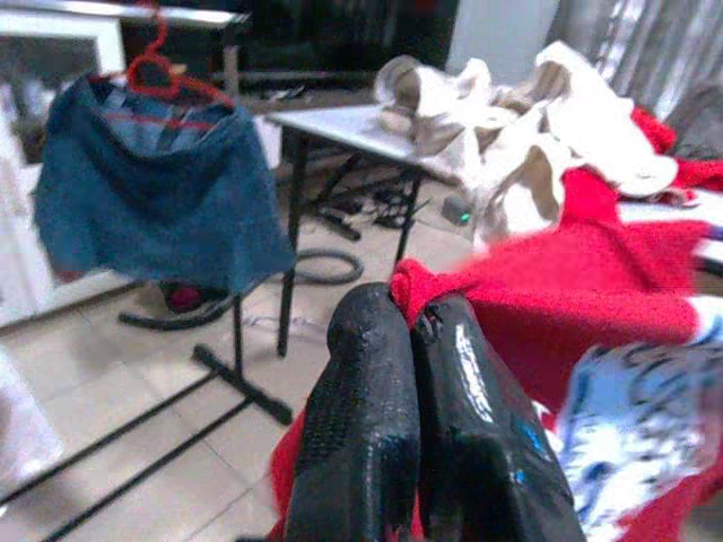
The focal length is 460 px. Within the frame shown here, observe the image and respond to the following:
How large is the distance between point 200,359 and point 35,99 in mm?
738

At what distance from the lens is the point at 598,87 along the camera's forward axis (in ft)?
2.624

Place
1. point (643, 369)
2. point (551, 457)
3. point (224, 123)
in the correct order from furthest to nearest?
1. point (224, 123)
2. point (643, 369)
3. point (551, 457)

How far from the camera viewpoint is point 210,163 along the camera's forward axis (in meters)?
0.742

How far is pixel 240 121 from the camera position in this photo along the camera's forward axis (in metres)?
0.725

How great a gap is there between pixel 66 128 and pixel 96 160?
6.1 cm

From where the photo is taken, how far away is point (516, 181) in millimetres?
689

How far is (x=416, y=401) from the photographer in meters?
0.063

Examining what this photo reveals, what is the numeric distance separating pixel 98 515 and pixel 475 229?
2.727 ft

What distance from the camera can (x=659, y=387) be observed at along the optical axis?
0.160 meters

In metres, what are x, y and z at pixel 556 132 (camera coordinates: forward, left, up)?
(0.743, -0.317, 0.226)

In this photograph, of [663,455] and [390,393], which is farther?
[663,455]

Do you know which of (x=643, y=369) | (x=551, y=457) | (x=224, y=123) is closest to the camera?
(x=551, y=457)

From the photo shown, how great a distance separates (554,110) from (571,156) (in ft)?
0.284

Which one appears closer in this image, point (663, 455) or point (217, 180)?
point (663, 455)

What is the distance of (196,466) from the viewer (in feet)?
3.015

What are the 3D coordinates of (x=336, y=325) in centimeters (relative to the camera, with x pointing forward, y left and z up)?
(8.0, 0.5, -1.0)

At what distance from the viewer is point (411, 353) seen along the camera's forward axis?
0.073 meters

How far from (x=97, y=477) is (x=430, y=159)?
86.4cm

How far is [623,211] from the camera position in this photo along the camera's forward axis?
0.735 metres

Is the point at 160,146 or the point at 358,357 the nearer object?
the point at 358,357

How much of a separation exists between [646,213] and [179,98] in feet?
2.601

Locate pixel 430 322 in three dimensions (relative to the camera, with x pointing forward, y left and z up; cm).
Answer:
(7.8, -1.2, -0.9)
